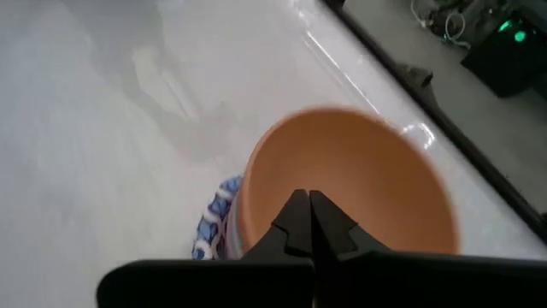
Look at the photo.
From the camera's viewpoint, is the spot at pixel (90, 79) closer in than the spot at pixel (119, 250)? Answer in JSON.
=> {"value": false}
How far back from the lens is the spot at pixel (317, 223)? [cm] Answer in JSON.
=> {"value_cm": 8}
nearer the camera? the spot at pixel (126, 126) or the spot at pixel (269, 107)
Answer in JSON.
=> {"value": "spot at pixel (126, 126)"}
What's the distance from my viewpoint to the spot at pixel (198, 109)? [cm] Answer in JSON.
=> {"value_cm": 39}
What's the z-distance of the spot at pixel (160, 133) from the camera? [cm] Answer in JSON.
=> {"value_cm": 35}
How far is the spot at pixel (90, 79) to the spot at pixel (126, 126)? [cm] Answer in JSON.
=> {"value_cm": 9}
